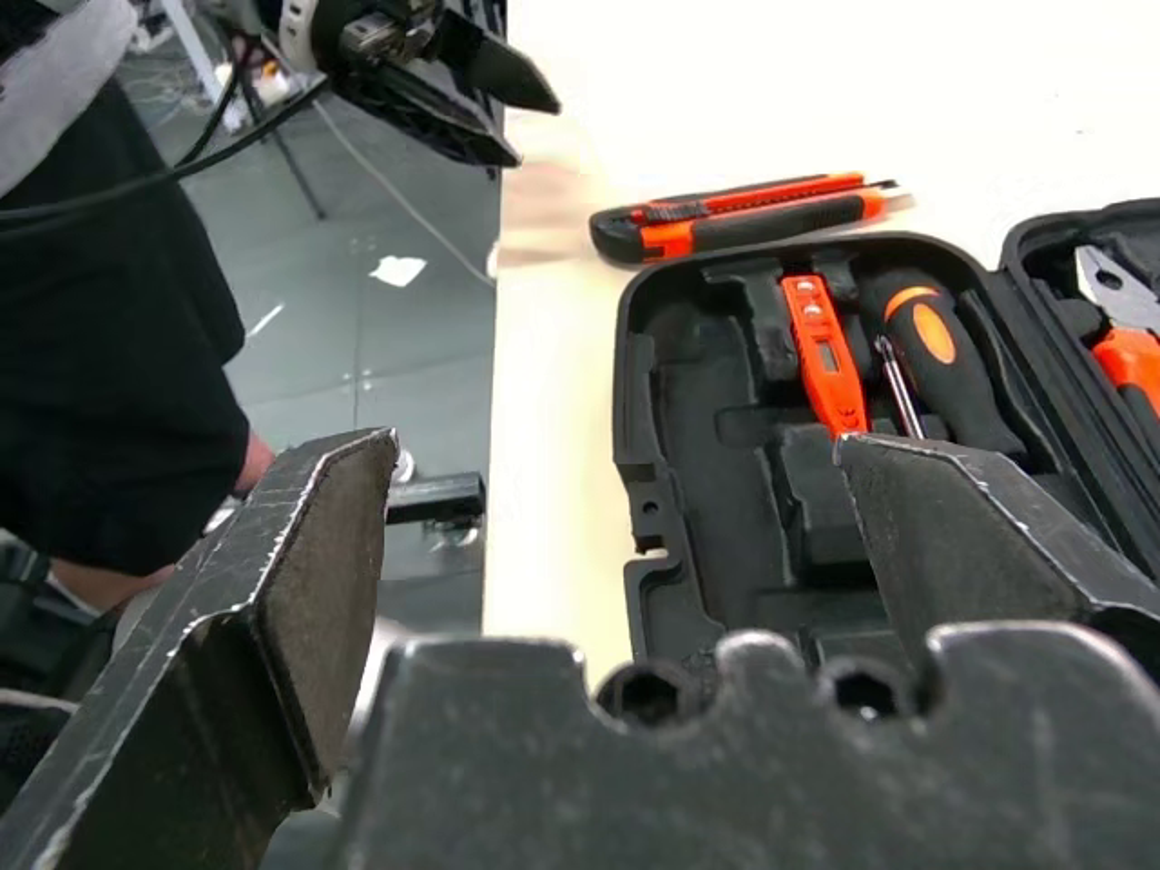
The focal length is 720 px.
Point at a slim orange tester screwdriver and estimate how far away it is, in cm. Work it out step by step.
Pixel: (820, 350)
Edges: (799, 362), (848, 348)
Span in pixels = sqrt((848 - 799)^2 + (362 - 348)^2) = 51 px
Actual span ≈ 1.9 cm
Depth = focal length * actual span / span in pixels = 720 * 1.9 / 51 = 26.8 cm
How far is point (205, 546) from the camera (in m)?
0.064
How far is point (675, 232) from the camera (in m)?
0.329
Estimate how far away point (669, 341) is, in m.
0.291
